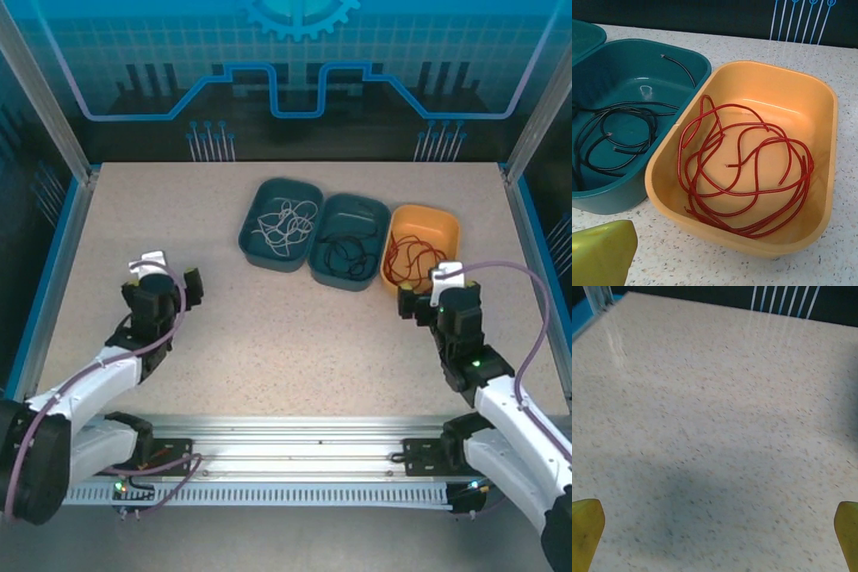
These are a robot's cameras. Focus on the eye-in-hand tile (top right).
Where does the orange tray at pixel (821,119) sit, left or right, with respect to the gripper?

Confirmed: right.

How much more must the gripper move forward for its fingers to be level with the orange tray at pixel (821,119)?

Estimated 8.9in.

